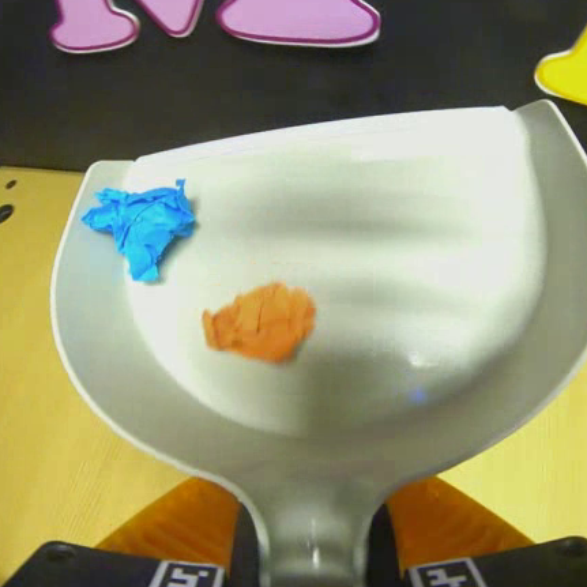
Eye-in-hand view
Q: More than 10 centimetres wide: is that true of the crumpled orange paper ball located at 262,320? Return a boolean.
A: False
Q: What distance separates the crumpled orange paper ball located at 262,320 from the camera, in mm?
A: About 172 millimetres from the camera.
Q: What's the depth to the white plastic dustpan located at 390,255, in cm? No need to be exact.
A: It's 17 centimetres away.
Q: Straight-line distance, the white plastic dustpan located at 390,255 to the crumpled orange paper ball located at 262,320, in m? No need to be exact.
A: I get 0.06 metres.
